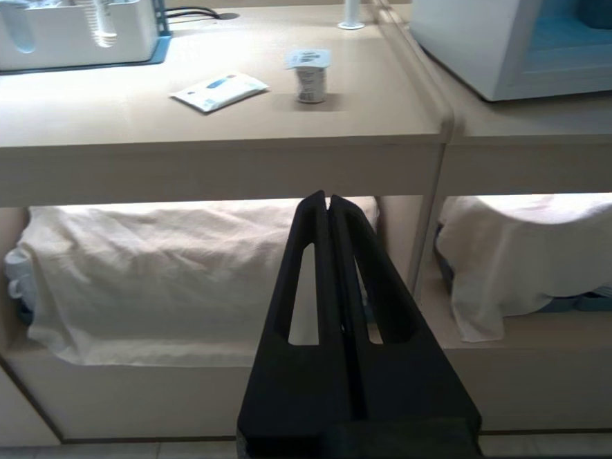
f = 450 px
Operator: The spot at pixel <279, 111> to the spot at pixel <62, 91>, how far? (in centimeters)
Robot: ~37.3 cm
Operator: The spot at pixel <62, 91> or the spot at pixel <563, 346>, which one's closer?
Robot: the spot at pixel <62, 91>
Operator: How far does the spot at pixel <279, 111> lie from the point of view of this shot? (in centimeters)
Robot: ~65.1 cm
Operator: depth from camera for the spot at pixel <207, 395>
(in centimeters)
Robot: ~101.0 cm
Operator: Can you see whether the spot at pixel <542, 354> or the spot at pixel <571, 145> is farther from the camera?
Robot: the spot at pixel <542, 354>
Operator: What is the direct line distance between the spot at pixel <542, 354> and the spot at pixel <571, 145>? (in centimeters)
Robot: ~52.9 cm
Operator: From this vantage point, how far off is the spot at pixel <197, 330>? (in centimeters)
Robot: ~93.0 cm
